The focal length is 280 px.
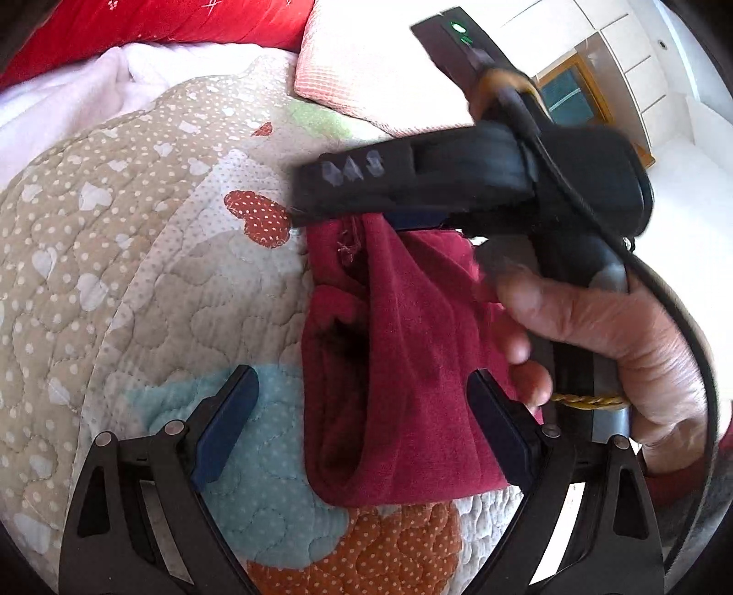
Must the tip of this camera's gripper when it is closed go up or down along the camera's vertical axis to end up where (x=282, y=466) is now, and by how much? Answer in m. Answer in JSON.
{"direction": "down", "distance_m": 0.030}

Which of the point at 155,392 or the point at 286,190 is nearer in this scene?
the point at 155,392

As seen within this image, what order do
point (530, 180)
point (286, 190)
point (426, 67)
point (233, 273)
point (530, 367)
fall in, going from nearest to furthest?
1. point (530, 180)
2. point (530, 367)
3. point (233, 273)
4. point (286, 190)
5. point (426, 67)

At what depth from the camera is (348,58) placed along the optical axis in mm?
235

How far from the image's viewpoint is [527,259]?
0.291 ft

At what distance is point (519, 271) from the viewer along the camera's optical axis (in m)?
0.086

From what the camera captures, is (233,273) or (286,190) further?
(286,190)

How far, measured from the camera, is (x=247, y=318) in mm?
112

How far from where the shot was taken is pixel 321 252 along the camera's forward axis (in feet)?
0.455

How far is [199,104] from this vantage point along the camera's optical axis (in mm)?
150

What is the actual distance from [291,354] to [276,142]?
6.78 inches

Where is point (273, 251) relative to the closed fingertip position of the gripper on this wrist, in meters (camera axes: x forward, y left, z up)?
(0.009, 0.047, 0.059)

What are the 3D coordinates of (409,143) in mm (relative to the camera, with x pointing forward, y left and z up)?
(65, -12, 40)

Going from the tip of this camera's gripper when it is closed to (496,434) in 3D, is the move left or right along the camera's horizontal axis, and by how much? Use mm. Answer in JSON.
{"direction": "right", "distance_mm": 46}

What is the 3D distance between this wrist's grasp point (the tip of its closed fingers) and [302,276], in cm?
5.8

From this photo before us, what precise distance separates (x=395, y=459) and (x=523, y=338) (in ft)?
0.215

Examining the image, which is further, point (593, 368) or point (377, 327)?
point (377, 327)

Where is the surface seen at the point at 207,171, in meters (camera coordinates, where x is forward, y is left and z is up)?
(0.131, 0.091, 0.073)

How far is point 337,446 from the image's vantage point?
0.095m

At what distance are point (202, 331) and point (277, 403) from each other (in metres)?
0.042

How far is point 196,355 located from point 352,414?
0.214ft

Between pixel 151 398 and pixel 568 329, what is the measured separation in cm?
14.1

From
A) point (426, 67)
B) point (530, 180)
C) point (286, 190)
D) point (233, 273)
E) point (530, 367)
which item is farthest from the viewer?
point (426, 67)

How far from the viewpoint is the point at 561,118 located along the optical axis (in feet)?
6.552

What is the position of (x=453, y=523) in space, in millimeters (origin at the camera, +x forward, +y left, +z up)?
(111, -51, -127)

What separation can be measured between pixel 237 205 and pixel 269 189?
3.2 centimetres

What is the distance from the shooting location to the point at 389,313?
0.115 m
